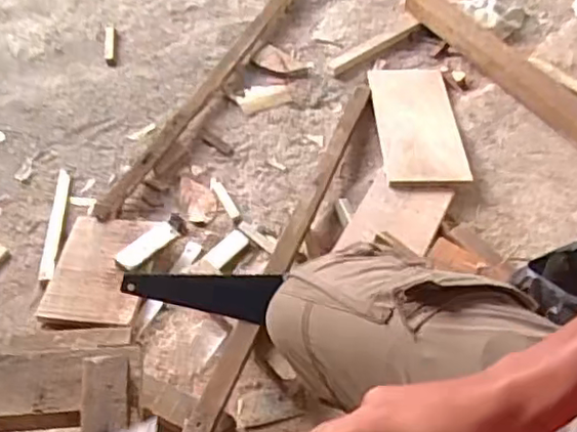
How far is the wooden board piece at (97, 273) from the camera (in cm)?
98.0
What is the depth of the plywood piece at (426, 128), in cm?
110.0
